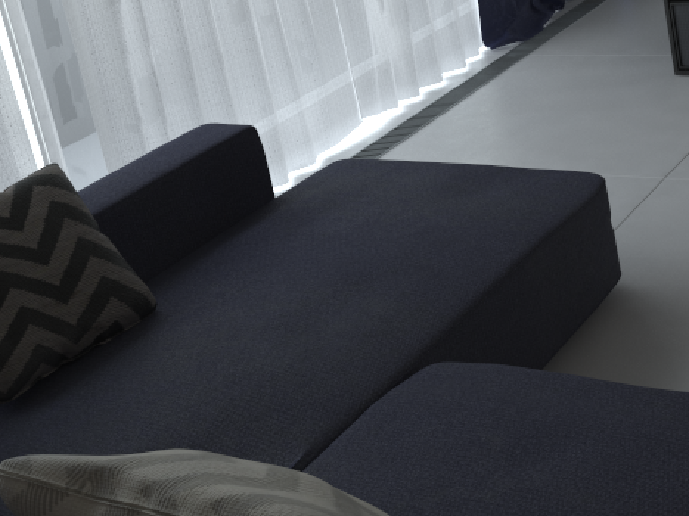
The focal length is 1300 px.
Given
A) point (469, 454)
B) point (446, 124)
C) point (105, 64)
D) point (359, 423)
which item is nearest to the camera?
point (469, 454)

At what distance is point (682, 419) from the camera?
206 cm

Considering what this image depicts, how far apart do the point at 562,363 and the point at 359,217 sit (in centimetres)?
57

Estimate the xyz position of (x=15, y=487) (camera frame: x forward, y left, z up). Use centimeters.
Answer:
(159, 37, -25)

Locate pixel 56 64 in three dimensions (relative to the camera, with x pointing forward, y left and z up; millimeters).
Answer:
(3819, 827, 559)

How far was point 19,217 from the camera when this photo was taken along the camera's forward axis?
2690 mm

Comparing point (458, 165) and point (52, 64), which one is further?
point (52, 64)

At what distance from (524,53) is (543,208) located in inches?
89.4

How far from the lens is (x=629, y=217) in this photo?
11.4 ft

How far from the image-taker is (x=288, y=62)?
4242mm

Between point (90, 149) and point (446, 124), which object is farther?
point (446, 124)

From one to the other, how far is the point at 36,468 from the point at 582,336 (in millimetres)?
1643

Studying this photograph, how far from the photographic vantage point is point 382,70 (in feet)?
15.4

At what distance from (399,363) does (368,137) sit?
86.9 inches

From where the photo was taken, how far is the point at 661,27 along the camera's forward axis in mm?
5011

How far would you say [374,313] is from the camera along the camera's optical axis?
2.59 meters

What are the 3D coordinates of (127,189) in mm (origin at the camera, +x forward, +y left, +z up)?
(3014, 484, 158)

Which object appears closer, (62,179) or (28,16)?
(62,179)

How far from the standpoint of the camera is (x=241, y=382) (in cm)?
243

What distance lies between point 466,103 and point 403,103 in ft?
0.90

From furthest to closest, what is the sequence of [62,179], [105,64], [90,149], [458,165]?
1. [90,149]
2. [105,64]
3. [458,165]
4. [62,179]

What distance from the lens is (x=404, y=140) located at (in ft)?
14.6

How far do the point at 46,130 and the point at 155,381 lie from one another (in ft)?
4.62
